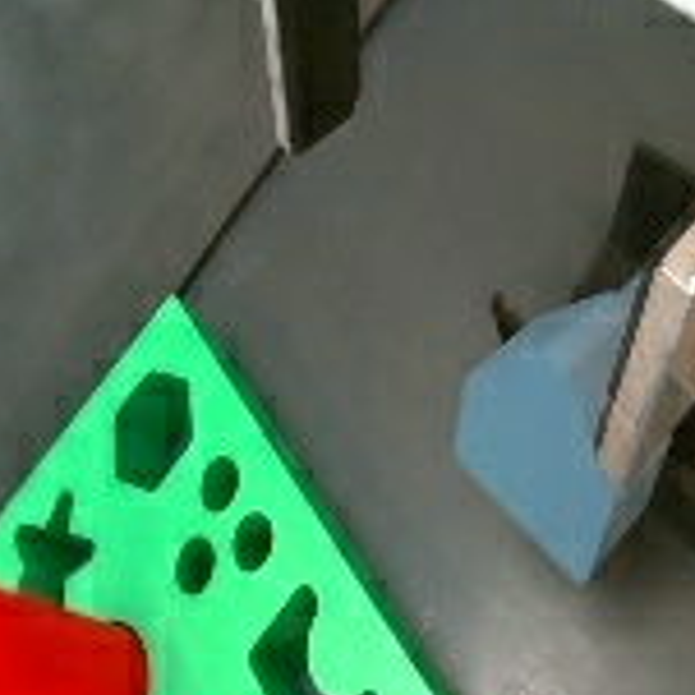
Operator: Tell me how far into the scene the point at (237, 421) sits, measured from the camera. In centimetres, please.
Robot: 37.1cm
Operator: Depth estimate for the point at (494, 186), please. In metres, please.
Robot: 0.416m
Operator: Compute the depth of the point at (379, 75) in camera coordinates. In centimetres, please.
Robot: 47.7cm
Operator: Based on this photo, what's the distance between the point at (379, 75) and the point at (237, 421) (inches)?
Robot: 8.2in
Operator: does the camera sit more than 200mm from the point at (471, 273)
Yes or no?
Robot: yes
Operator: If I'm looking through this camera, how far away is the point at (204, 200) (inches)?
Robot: 18.6in
